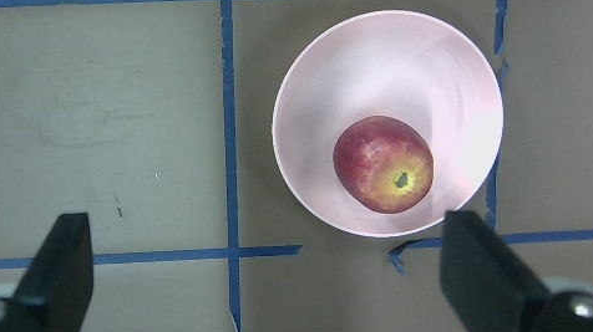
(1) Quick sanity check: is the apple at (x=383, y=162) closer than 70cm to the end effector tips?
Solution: Yes.
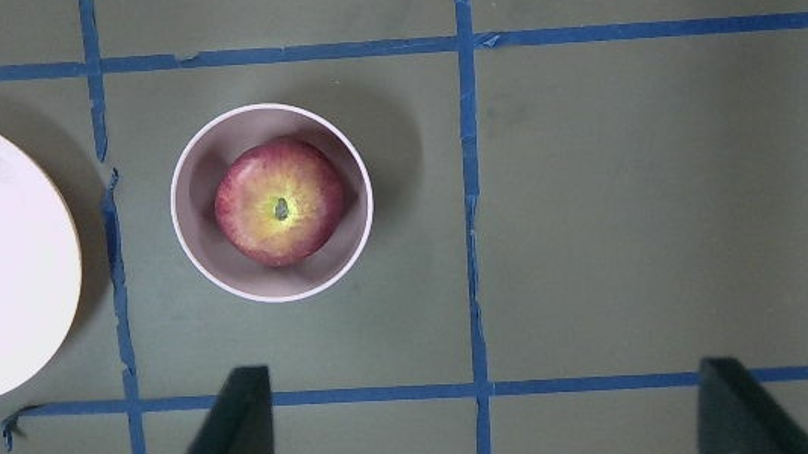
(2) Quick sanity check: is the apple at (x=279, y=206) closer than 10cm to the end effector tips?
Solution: No.
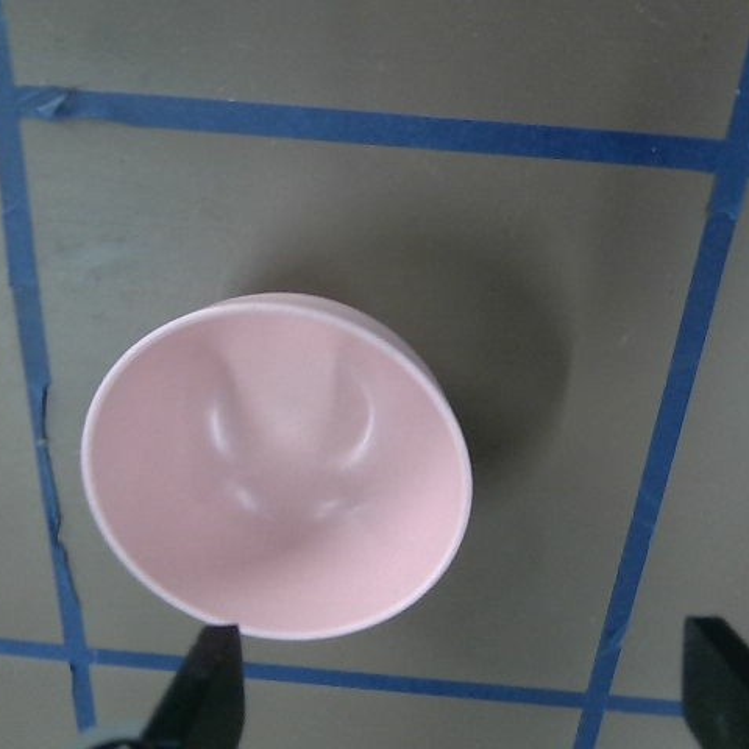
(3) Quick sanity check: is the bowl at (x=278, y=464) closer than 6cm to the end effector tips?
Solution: No.
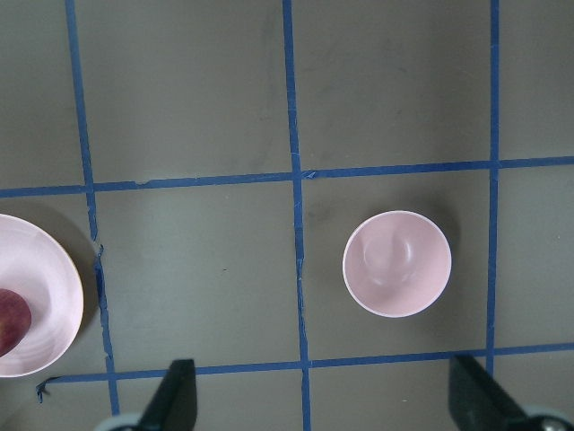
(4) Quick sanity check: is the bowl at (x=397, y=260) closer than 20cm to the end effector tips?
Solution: No.
